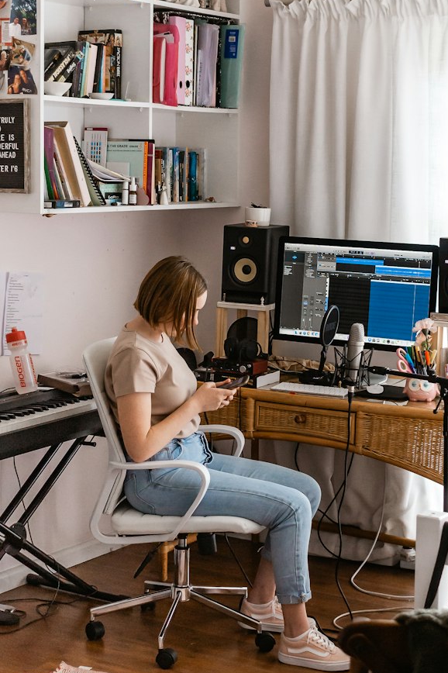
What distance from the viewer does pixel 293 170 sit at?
4.33 meters

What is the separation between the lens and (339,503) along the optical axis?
4.32 m

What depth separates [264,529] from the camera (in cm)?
328

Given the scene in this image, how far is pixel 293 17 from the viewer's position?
167 inches

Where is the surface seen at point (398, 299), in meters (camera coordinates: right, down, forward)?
(0.66, -0.14, 3.96)

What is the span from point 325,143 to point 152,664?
6.93 feet

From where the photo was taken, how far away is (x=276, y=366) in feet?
13.6

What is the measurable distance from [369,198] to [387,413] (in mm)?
967

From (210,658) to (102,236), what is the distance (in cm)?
174

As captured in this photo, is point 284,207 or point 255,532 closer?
point 255,532

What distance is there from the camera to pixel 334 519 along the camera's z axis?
14.2 feet

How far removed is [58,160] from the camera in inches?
142

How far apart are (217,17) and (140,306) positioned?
165 centimetres

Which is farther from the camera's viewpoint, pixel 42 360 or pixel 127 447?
pixel 42 360

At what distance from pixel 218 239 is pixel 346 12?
1.15m

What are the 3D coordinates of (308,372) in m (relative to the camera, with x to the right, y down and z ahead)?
(0.33, 0.14, 4.02)

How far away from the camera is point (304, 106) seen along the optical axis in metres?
4.24

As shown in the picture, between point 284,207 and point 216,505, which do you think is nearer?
point 216,505

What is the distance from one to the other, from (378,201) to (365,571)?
56.7 inches

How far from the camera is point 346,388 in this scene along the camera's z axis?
383cm

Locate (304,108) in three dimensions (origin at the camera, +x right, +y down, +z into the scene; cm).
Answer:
(33, -93, 424)
